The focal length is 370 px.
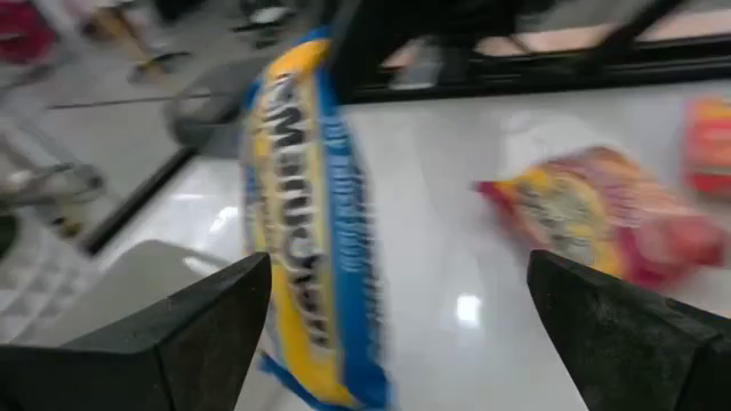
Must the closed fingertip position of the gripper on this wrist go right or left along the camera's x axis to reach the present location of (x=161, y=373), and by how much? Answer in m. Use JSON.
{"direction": "left", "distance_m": 0.044}

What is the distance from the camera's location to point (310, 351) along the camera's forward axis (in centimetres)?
11.9

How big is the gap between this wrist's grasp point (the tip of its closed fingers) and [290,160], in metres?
0.052

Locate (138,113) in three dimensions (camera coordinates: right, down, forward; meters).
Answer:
(-2.081, -0.862, 3.321)

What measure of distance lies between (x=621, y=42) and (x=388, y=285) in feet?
1.138

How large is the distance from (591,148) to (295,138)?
26.3cm

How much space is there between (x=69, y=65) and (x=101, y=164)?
90.26 inches

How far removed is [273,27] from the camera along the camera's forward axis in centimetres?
373.0

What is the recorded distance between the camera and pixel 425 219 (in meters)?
0.337

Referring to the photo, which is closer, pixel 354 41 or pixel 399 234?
pixel 354 41

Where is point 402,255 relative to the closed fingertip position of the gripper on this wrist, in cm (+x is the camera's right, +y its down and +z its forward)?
(1.9, 2.0, 20.6)

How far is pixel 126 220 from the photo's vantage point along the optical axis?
1.504 feet

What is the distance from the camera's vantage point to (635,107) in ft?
1.213

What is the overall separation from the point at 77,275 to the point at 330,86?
0.269 metres

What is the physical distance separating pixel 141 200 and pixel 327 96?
451 mm

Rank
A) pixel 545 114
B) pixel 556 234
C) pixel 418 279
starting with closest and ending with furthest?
pixel 556 234 → pixel 418 279 → pixel 545 114

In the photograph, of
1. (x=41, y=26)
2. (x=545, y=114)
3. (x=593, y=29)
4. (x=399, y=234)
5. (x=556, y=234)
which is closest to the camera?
(x=556, y=234)

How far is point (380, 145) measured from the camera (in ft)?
1.448

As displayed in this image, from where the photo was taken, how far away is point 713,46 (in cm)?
38.8

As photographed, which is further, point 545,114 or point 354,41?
point 545,114

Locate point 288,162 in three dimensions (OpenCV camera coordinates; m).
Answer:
(-0.027, -0.015, 0.123)

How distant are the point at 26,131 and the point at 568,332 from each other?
446.4 centimetres

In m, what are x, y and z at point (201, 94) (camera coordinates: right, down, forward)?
(-0.249, -0.171, 0.548)

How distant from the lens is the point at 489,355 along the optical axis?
0.776ft

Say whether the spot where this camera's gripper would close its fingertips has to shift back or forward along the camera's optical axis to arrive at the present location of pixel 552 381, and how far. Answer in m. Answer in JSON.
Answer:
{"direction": "forward", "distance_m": 0.107}

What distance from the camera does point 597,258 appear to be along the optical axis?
0.225 m

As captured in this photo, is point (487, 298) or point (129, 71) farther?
point (129, 71)
